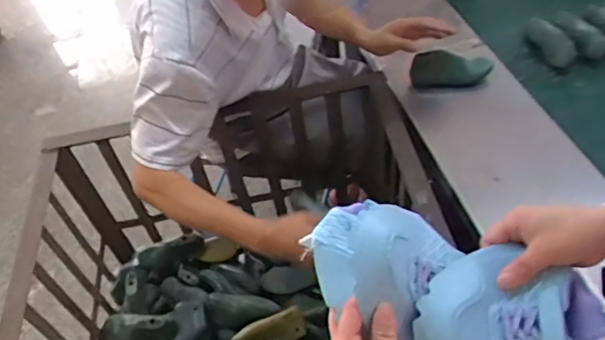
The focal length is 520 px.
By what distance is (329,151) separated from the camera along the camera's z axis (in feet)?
3.909

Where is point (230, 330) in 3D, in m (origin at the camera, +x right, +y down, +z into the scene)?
(-0.162, 0.360, 1.172)

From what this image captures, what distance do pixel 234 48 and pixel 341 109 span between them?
28.9 centimetres

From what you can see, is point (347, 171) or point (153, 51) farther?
point (347, 171)

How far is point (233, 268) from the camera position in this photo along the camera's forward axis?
1300mm

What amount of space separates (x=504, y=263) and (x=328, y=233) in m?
0.165

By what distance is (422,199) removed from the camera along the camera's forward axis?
2.721 ft

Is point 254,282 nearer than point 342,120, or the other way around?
point 342,120

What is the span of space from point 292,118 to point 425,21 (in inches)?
13.07

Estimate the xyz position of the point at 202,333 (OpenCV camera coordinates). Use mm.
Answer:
(-227, 370, 1181)

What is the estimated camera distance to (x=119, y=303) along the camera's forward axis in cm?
122.0

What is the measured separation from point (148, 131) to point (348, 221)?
50.4 centimetres

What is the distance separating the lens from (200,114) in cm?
91.9

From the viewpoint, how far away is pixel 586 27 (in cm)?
110.0

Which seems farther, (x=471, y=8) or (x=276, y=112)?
(x=471, y=8)

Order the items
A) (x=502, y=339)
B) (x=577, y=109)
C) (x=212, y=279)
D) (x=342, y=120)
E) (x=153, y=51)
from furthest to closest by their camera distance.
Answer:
1. (x=212, y=279)
2. (x=342, y=120)
3. (x=577, y=109)
4. (x=153, y=51)
5. (x=502, y=339)

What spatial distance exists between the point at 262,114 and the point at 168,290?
520mm

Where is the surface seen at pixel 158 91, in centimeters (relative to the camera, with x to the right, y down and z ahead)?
(-23.8, -13.0, 86.1)

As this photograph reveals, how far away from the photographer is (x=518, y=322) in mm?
458

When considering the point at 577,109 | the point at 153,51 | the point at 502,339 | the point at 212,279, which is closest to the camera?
the point at 502,339

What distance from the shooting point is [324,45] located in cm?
150.3

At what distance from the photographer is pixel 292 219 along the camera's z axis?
0.863 m

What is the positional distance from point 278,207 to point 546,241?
2.880 feet
